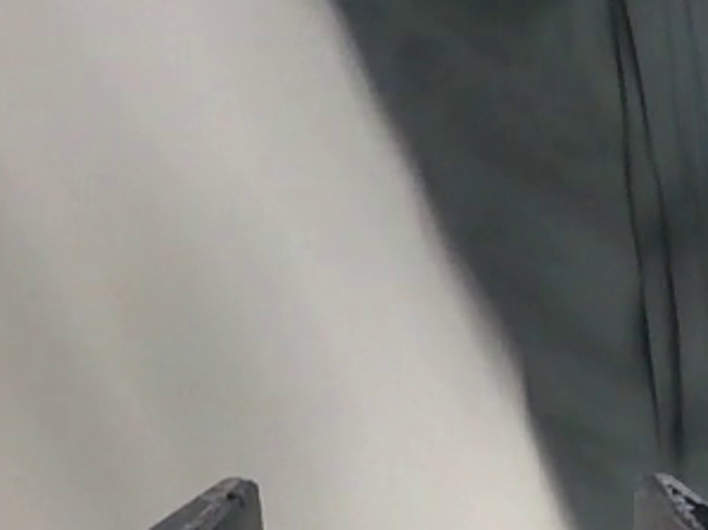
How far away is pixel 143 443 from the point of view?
0.26 m

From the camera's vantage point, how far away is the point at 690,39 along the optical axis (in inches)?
9.62

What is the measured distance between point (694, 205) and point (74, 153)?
0.17m

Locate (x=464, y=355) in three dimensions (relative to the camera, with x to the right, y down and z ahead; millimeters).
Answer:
(31, 25, 256)

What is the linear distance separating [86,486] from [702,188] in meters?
0.19

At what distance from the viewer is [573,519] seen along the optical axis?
25.4 cm

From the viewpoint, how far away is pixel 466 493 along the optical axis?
0.26m

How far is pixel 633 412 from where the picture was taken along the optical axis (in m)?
0.25

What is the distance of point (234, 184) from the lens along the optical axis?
0.26 m

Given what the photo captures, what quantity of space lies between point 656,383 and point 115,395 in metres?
0.15

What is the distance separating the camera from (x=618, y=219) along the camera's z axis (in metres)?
0.25

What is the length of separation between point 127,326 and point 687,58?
16.8 cm

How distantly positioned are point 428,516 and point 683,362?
83mm

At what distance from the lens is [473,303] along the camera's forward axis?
10.07 inches

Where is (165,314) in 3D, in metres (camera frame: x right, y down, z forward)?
(-0.052, 0.014, 0.263)

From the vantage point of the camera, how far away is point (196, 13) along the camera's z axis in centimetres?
26.2

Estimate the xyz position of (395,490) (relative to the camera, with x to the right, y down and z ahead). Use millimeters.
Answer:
(12, 64, 258)
